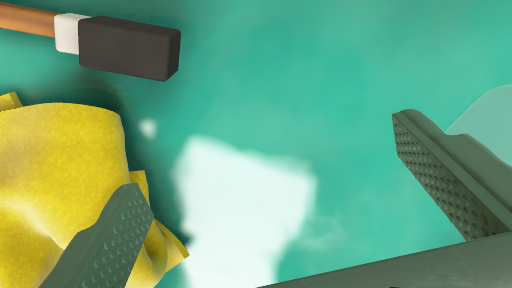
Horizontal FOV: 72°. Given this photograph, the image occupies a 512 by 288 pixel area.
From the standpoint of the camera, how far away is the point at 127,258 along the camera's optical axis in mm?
132

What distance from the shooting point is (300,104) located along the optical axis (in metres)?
0.188

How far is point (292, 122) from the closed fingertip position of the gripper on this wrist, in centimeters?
4.8

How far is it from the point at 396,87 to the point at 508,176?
0.328 ft

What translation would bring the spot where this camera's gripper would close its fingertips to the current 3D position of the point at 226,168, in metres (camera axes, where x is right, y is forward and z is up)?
(-0.021, 0.053, -0.004)

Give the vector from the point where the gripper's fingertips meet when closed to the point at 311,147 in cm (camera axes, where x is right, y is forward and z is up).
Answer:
(2.7, 4.5, 0.9)

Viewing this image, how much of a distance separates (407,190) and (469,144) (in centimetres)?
10.6

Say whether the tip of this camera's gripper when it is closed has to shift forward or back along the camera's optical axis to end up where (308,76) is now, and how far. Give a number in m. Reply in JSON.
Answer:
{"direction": "forward", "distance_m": 0.029}

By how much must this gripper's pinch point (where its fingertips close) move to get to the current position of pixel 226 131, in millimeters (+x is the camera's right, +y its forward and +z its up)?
(-20, 44, 18)

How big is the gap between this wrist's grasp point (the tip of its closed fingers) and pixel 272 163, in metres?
0.051

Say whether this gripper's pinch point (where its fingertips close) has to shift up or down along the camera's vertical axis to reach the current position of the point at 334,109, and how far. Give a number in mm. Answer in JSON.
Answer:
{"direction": "up", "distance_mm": 29}

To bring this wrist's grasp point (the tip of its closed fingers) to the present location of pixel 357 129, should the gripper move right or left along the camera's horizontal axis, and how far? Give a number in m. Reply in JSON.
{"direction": "right", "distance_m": 0.052}

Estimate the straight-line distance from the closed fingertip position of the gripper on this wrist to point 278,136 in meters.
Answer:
0.047

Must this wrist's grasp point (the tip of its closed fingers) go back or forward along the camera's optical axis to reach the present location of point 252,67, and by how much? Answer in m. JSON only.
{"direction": "forward", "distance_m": 0.028}

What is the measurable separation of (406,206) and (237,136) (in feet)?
0.360

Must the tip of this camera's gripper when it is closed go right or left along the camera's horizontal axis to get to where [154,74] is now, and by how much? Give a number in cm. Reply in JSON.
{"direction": "left", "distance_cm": 4.7}

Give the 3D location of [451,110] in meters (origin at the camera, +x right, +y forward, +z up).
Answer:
(0.103, 0.185, 0.018)

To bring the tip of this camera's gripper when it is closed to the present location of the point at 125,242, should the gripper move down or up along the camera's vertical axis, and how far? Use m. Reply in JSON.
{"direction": "down", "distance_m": 0.027}

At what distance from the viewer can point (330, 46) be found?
0.573 ft

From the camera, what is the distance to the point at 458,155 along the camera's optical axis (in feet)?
0.336
